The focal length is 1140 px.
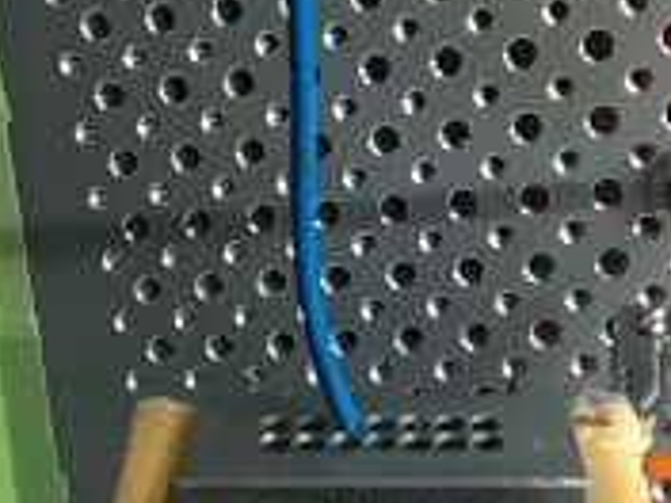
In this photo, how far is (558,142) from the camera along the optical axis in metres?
0.311

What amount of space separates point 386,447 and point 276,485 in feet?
0.044

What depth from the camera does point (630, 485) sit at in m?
0.121

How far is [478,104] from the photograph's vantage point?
314 millimetres

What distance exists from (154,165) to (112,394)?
3.07 inches

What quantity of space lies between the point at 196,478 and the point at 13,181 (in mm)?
254

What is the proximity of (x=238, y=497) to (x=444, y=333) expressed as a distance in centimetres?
22.1

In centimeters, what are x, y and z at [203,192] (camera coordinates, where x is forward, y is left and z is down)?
(34.0, 3.9, -1.7)

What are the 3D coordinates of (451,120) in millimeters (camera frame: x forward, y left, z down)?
(316, -32, -36)

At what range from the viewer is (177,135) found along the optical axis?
337 mm

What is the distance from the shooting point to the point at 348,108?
32.7cm

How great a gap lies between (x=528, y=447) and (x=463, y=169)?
20.5 cm

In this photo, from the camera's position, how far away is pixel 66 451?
379mm

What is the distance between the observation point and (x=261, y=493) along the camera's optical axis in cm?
11.7

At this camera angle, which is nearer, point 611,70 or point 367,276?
point 611,70

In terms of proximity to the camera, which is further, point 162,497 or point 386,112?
point 386,112

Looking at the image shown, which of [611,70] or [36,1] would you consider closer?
[611,70]

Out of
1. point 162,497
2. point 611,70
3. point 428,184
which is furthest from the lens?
point 428,184

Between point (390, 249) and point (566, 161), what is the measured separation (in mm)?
56

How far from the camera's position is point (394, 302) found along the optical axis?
336 mm

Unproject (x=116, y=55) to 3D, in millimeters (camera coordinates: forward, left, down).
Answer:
(334, 63, -56)

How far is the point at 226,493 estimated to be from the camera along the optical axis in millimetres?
118

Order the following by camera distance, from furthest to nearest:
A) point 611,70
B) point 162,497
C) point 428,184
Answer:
1. point 428,184
2. point 611,70
3. point 162,497
